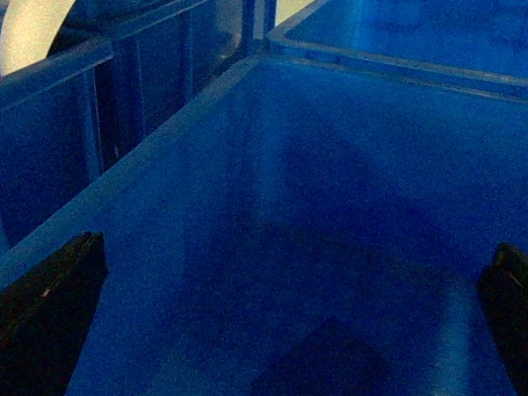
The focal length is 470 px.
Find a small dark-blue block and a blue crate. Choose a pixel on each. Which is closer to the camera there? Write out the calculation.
Small dark-blue block: pixel (331, 369), depth ≈ 31.2 cm
Blue crate: pixel (288, 215), depth ≈ 42.2 cm
Depths: 31.2 < 42.2
Answer: small dark-blue block
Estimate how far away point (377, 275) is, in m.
0.382
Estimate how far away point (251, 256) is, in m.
0.397
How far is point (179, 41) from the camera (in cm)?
51.5
